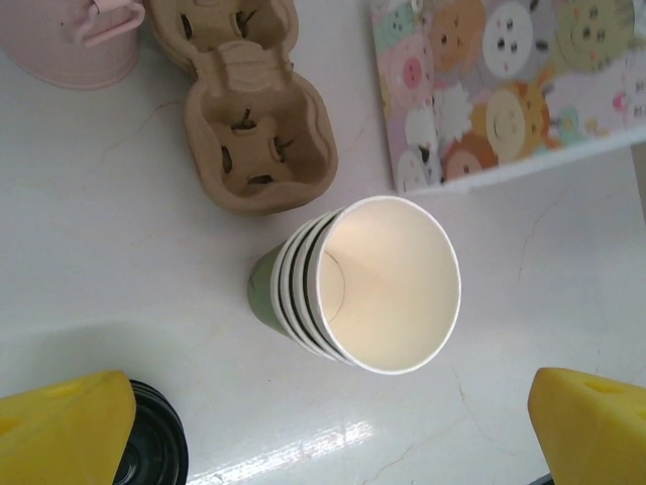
Moving rightward in the image from the brown cardboard carrier near (256, 121), is the gripper heading away from or toward the black lid near (155, 455)?
=> Away from.
Moving from the black lid near (155, 455) to the brown cardboard carrier near (256, 121), does the horizontal pixel coordinate increase?
=> Yes.
Taking the top-left corner as the origin, which would have the maximum y pixel coordinate, the brown cardboard carrier near (256, 121) or the black lid near (155, 455)?
=> The black lid.
